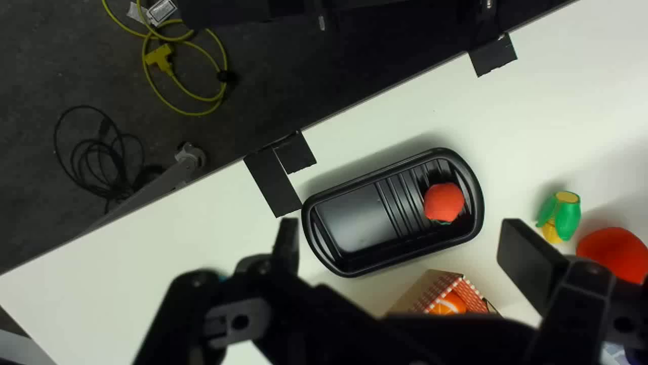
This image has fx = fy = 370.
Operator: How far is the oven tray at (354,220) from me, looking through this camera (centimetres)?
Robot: It's 58.0 centimetres away.
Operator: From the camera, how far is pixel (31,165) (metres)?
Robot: 1.636 metres.
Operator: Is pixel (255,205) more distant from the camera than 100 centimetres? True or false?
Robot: False.
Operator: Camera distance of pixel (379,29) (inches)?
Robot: Pixel (379,29) sits about 48.7 inches away.
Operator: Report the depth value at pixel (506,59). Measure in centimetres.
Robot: Roughly 46.0 centimetres from the viewpoint.
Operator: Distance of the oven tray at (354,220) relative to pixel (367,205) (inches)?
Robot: Roughly 1.4 inches in a straight line.
